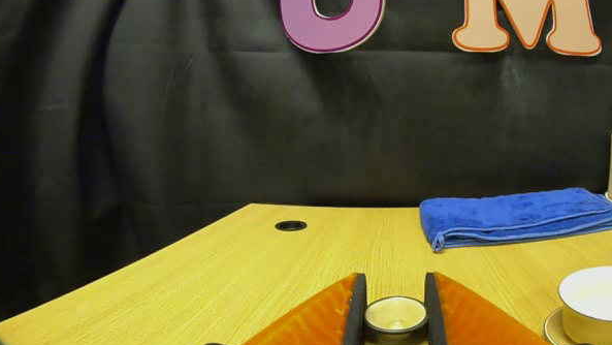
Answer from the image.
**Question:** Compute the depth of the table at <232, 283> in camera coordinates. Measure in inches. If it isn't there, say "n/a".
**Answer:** 13

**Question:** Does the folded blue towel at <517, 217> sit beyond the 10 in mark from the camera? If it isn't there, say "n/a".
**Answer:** yes

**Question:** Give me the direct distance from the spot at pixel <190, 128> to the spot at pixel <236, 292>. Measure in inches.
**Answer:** 16

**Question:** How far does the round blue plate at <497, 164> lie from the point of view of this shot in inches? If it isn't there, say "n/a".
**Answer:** n/a

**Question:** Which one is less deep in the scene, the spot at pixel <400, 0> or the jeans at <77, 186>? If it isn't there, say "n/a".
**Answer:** n/a

